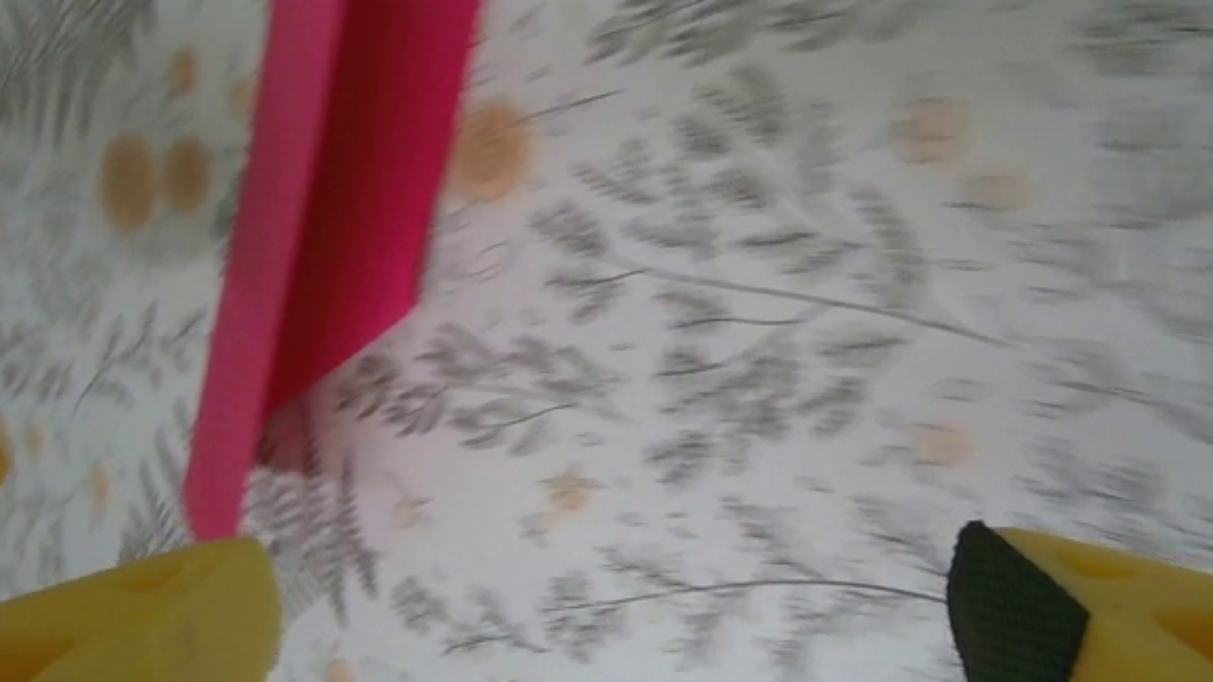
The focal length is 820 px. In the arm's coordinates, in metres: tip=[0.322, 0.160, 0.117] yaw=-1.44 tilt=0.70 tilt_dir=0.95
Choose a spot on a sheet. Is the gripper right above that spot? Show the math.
Sheet: pixel (362, 175)
Going straight down, the gripper lands at: (862, 421)
Error right in the picture ≈ -0.150 m
Error up in the picture ≈ 0.065 m
Picture right, in the arm's axes = (cos(yaw), sin(yaw)) = (cos(-1.44), sin(-1.44)) = (0.130, -0.991)
Picture up, in the arm's axes = (-sin(yaw), cos(yaw)) = (0.991, 0.130)
Move = error right × picture right + error up × picture up = -0.150 × (0.130, -0.991) + 0.065 × (0.991, 0.130) = (0.045, 0.157) m
New position = tip + move = (0.322, 0.160) + (0.045, 0.157) = (0.367, 0.317) m
Length of the move = √(0.045² + 0.157²) = 0.163 m
Lined up (within 0.02 m)? 0.163 ≥ 0.02, so no
